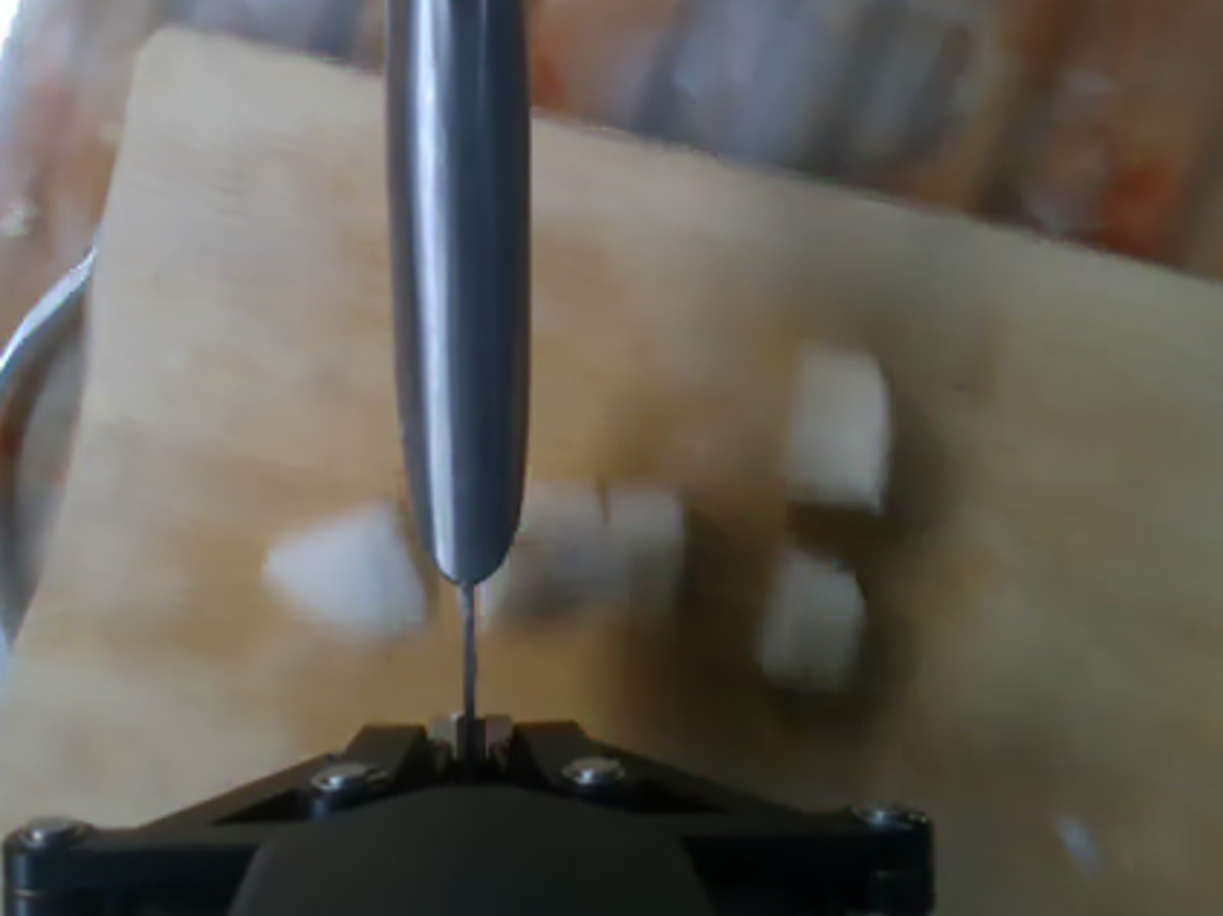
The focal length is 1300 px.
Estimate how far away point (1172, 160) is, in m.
0.29
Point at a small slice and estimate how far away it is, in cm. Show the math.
Pixel: (342, 564)
Edges: (324, 522), (365, 639)
Apparent size = sqrt((365 - 324)^2 + (639 - 522)^2) = 124 px
Physical size: about 3.0 cm
Distance = focal length * physical size / apparent size = 1300 * 3.0 / 124 = 31.5 cm
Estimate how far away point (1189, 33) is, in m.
0.29
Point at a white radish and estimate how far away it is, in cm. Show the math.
Pixel: (837, 455)
Edges: (830, 503), (849, 351)
Apparent size = sqrt((849 - 830)^2 + (503 - 351)^2) = 153 px
Physical size: about 3.5 cm
Distance = focal length * physical size / apparent size = 1300 * 3.5 / 153 = 29.7 cm
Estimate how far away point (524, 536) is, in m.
0.31
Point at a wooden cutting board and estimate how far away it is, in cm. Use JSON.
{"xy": [1131, 703], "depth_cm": 29.3}
